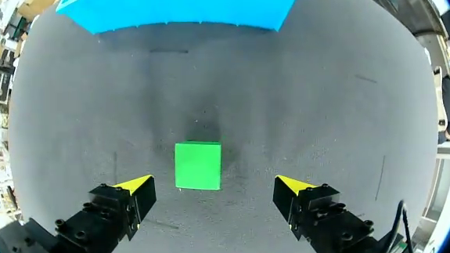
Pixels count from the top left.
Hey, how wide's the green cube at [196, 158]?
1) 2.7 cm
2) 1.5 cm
1)
